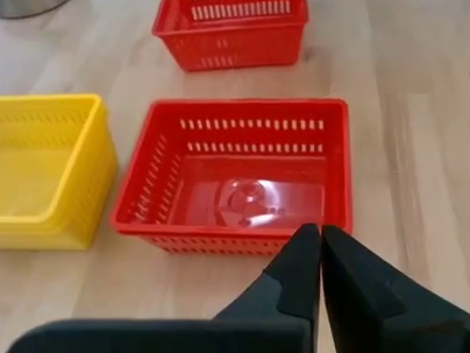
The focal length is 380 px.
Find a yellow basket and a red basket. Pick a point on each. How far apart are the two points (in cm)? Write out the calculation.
Yellow basket: at (13, 161), depth ≈ 33.8 cm
Red basket: at (237, 175), depth ≈ 31.9 cm
Difference across the image ≈ 20.7 cm
Depth difference = 33.8 - 31.9 = 1.9 cm
Distance = √(difference across the image² + depth difference²) = √(20.7² + 1.9²) = 20.8 cm
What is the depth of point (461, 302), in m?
0.253
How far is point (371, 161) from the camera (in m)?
0.324
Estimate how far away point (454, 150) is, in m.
0.326
